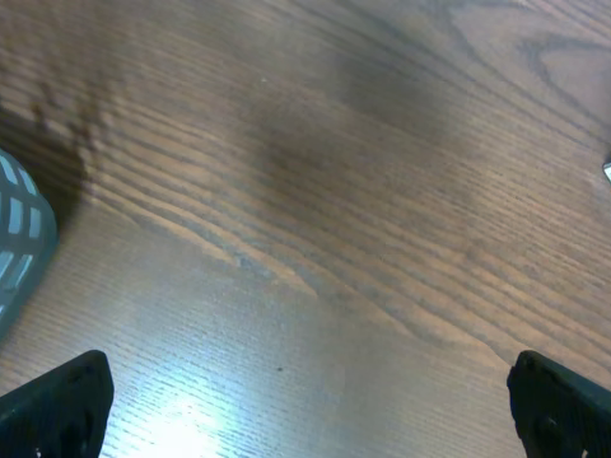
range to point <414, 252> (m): 0.30
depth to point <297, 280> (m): 0.29
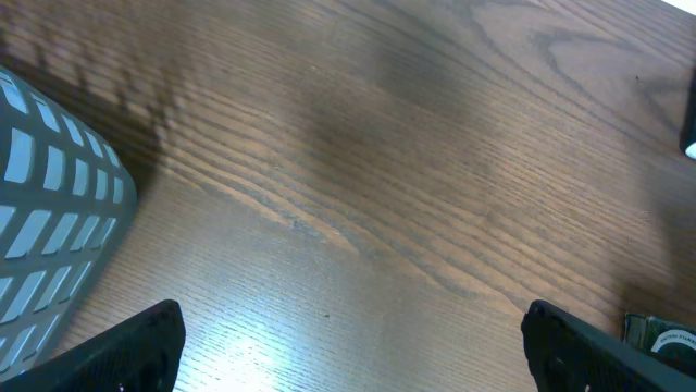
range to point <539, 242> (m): 0.31
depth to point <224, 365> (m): 0.27
